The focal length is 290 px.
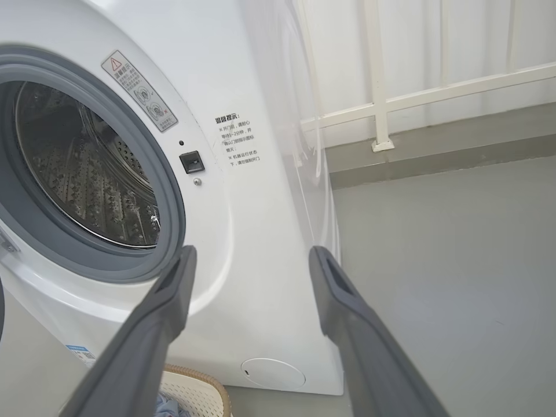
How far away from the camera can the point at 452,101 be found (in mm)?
916

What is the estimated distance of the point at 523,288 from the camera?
0.529 meters

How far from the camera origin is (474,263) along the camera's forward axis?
60.0cm

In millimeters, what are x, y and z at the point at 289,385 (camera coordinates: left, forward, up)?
(-17, 444, -275)

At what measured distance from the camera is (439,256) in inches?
25.00

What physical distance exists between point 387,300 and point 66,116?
2.376ft

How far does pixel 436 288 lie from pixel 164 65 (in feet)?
1.951

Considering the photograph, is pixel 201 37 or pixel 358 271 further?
pixel 358 271

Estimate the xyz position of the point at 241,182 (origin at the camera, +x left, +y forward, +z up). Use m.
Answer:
(0.033, 0.250, 0.023)

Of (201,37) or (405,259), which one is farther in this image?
(405,259)

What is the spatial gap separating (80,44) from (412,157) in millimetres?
846

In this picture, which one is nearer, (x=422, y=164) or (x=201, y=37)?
(x=201, y=37)

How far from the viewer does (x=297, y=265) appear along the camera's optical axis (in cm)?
29.1

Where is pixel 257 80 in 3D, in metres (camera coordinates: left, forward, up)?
(0.015, 0.203, 0.092)

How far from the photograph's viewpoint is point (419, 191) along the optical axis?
829 millimetres

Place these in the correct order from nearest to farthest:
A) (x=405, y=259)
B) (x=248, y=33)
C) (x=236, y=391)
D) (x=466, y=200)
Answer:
(x=248, y=33), (x=236, y=391), (x=405, y=259), (x=466, y=200)

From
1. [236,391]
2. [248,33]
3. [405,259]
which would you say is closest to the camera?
[248,33]

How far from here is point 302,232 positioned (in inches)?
10.80

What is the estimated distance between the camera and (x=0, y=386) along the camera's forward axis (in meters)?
0.603

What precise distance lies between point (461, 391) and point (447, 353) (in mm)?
58

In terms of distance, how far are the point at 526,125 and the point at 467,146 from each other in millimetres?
181

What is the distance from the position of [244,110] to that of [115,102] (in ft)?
0.438

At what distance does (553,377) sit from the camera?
16.02 inches
